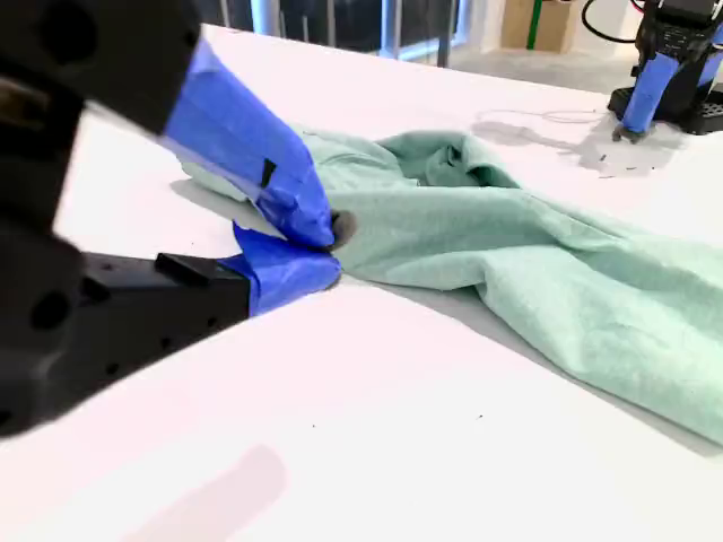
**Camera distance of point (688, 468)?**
14.5 cm

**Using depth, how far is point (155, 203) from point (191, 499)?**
18.3 cm

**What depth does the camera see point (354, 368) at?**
17.0 cm

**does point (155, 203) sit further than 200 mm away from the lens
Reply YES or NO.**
YES

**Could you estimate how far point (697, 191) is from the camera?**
32.1 cm

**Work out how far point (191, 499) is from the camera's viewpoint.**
12.9 cm

